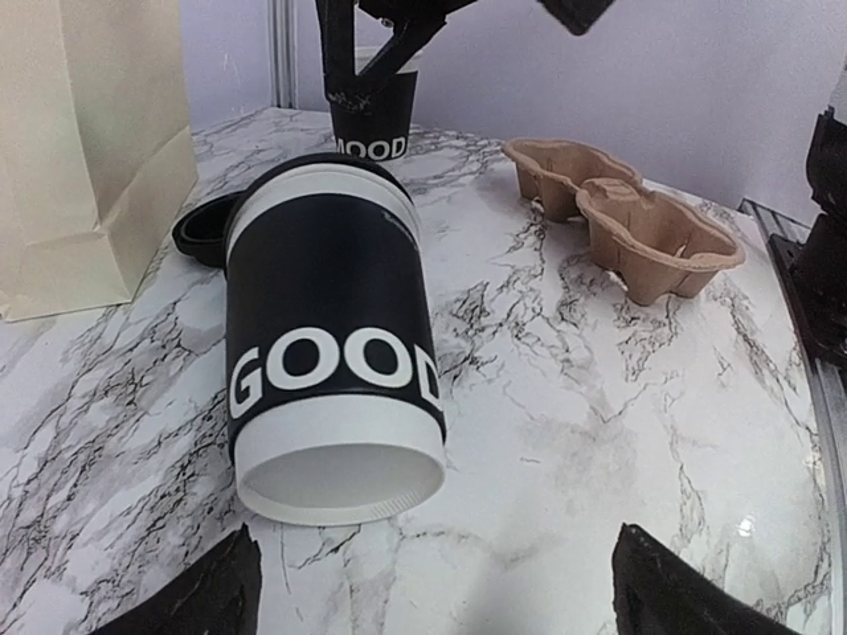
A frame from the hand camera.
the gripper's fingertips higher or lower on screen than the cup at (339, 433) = lower
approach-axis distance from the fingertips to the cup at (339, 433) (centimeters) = 1.9
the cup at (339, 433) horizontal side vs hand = left
